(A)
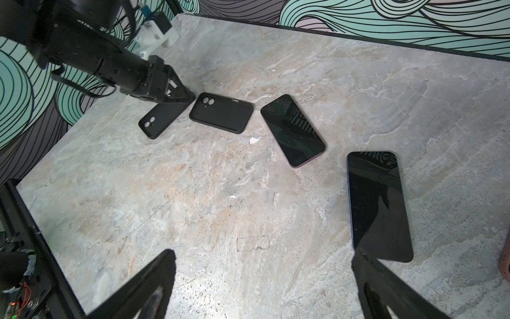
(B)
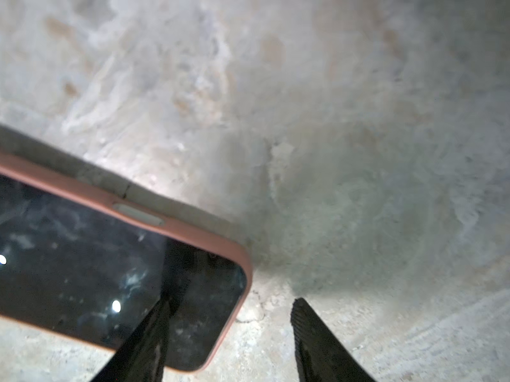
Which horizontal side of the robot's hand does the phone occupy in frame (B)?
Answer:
left
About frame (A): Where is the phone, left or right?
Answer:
right
